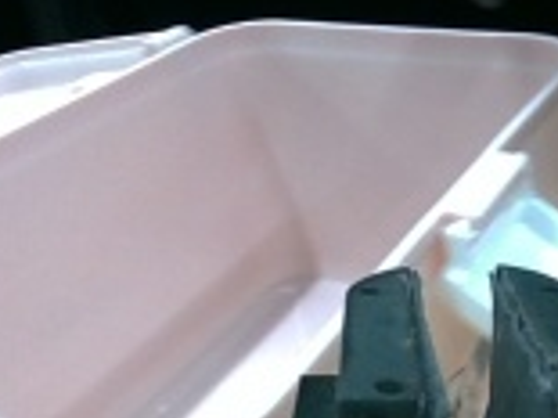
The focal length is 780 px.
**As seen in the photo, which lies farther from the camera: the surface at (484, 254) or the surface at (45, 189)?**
surface at (45, 189)

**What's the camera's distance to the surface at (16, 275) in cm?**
26.9

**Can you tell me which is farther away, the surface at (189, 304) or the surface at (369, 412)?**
surface at (189, 304)

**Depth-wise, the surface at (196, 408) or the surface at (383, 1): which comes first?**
surface at (196, 408)

